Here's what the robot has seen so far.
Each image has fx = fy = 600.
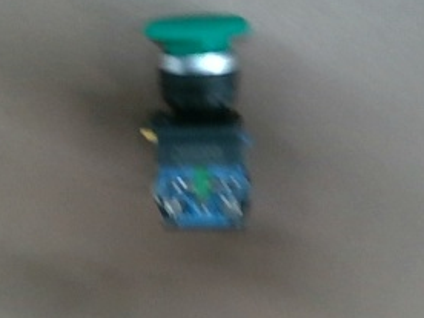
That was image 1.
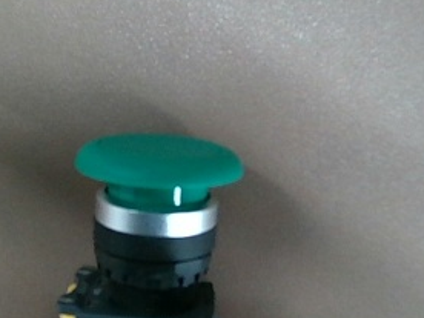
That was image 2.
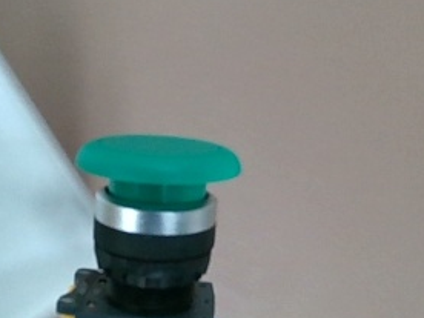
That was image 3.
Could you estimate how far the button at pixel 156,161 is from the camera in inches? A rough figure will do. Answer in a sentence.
The distance from the camera to the button at pixel 156,161 is 5 in.
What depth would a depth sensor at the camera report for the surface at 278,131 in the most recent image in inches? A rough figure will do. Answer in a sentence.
Measured from the camera, the surface at 278,131 in the most recent image is 15 in away.
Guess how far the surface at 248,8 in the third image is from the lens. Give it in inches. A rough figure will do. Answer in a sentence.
Along the camera's viewing axis, the surface at 248,8 in the third image is 15 in out.
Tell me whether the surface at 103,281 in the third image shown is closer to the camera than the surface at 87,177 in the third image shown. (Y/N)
Y
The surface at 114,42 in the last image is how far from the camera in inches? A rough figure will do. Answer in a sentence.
The camera's distance to the surface at 114,42 in the last image comes out to 14 in.
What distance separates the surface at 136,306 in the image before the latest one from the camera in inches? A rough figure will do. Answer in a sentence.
From the lens, the surface at 136,306 in the image before the latest one is about 5 in away.
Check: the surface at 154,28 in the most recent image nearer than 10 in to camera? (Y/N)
N
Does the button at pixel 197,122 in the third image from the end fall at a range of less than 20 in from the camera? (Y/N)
Y
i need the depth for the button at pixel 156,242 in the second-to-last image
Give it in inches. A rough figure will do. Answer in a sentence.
By my estimate, the button at pixel 156,242 in the second-to-last image is 5 in from the camera.
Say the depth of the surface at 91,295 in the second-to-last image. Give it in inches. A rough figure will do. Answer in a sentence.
From where the picture was taken, the surface at 91,295 in the second-to-last image is about 5 in away.
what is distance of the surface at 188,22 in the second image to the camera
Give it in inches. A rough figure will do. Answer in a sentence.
The surface at 188,22 in the second image sits 6 in from the camera.
